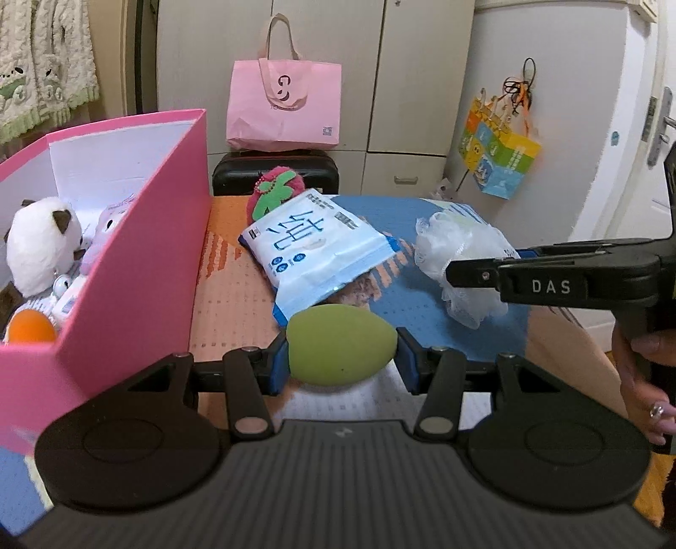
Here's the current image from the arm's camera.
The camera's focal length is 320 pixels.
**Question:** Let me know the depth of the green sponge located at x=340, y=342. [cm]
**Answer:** 13.2

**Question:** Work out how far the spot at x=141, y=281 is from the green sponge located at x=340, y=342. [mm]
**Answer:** 87

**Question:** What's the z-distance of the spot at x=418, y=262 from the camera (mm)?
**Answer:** 220

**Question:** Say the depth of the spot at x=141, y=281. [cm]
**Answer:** 10.7

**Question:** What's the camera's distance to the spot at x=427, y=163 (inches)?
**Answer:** 45.2

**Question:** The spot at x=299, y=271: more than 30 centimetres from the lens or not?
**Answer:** No.

